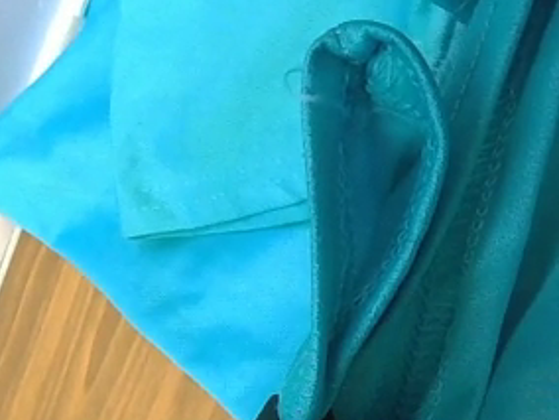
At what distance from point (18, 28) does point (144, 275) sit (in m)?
0.128

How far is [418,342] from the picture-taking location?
0.158m

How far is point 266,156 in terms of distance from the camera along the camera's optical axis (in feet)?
0.801

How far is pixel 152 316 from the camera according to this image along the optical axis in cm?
27.2

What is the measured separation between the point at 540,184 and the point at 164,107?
0.145 metres

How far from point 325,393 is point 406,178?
4.6 cm

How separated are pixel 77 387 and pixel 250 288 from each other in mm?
101

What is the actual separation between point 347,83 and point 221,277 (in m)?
0.126

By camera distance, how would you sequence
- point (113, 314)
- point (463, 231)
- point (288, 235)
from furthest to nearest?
point (113, 314) > point (288, 235) > point (463, 231)

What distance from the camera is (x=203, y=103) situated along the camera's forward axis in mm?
265

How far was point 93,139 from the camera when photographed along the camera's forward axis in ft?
0.992

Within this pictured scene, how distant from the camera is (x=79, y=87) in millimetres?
310

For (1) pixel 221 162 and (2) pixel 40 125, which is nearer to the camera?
(1) pixel 221 162

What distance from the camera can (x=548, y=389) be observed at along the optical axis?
0.168m

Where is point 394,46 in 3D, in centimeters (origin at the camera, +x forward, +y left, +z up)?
(14.4, -2.1, 2.9)

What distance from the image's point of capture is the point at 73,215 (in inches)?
11.88

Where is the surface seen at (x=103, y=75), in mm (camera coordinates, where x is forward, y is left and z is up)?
(304, 66, 49)

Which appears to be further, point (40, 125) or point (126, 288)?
point (40, 125)

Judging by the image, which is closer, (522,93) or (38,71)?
(522,93)

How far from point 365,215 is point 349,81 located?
0.025m

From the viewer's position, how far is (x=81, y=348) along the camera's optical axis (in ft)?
1.000

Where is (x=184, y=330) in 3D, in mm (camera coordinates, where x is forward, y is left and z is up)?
(262, 32, -41)

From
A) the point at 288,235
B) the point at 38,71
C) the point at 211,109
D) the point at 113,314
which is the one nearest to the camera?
the point at 288,235
